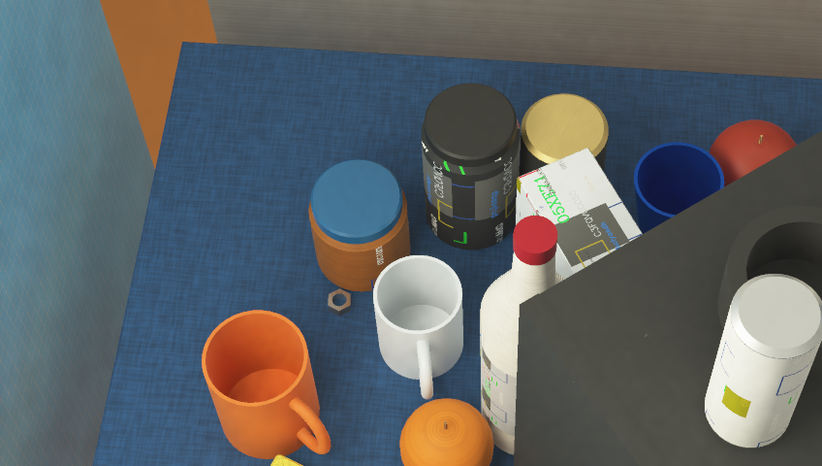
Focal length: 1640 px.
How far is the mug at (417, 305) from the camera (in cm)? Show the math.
Real span ≈ 11.4 cm
Endpoints: (416, 255), (421, 392)
Apparent span = √((421 - 416)² + (392 - 255)²) = 137 px
Distance = focal length · real span / apparent span = 1640 · 11.4 / 137 = 136.5 cm
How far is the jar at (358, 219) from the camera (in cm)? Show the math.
Real span ≈ 11.7 cm
Endpoints: (353, 159), (364, 291)
Apparent span = √((364 - 353)² + (291 - 159)²) = 132 px
Distance = focal length · real span / apparent span = 1640 · 11.7 / 132 = 145.4 cm
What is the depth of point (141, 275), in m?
1.456
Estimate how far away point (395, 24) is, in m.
1.735
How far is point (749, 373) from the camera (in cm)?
92.4
